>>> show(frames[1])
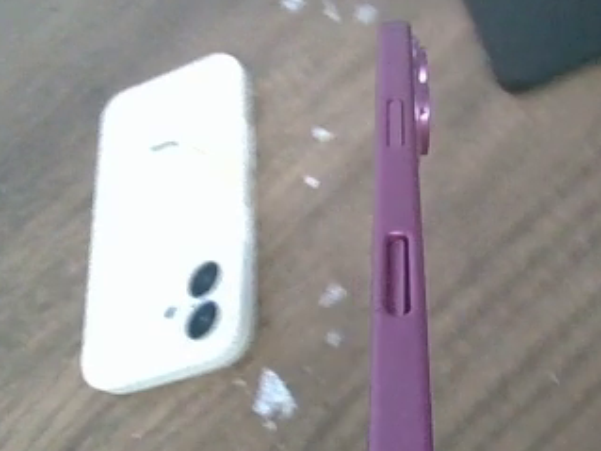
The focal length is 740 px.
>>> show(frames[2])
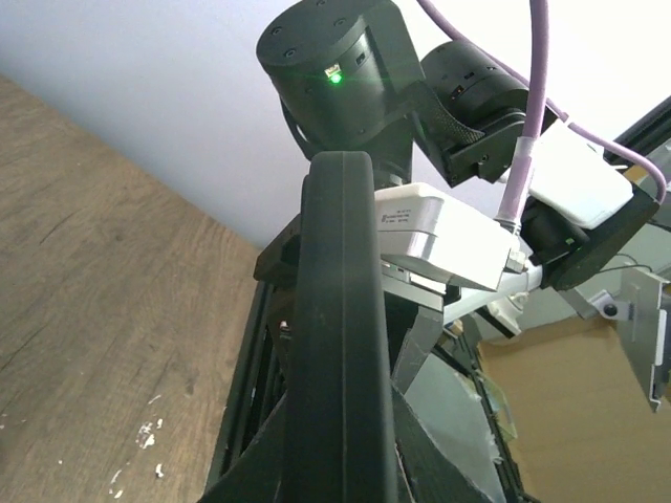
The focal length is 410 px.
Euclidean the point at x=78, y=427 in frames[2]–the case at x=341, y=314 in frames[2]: 376 millimeters.
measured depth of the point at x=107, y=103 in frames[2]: 629 millimeters.
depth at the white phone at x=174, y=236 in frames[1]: 313 millimeters.
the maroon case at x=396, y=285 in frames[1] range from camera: 105 millimeters.
